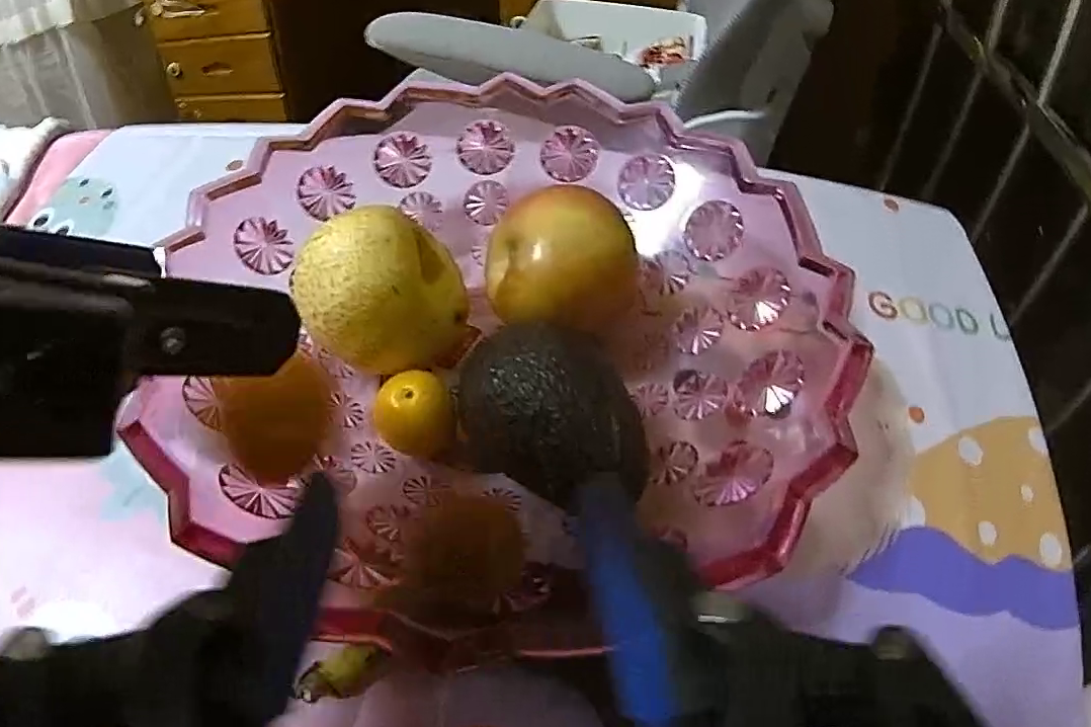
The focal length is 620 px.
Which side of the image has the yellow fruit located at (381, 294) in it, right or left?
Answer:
Left
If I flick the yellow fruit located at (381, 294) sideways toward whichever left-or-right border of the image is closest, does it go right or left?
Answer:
Left
